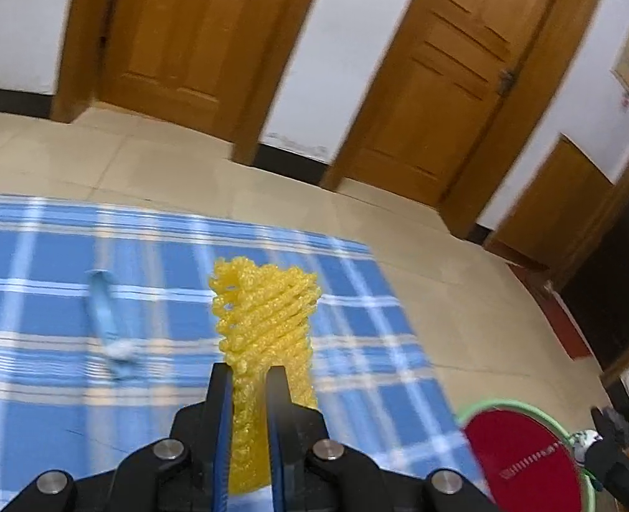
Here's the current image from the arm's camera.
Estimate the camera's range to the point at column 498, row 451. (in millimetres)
406 mm
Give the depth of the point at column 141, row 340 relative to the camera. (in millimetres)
225 mm
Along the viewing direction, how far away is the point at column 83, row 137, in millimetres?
1369 mm
